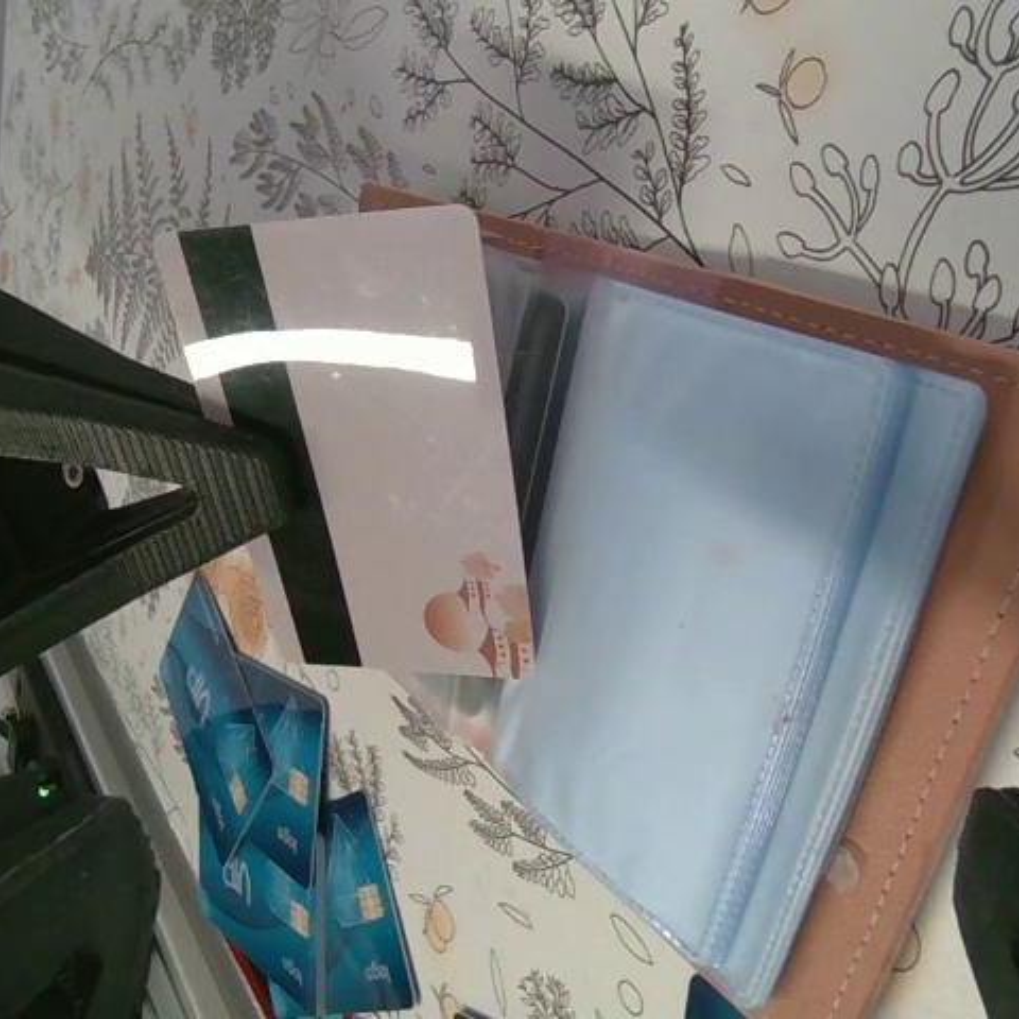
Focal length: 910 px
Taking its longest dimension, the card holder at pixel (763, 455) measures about 9 centimetres.
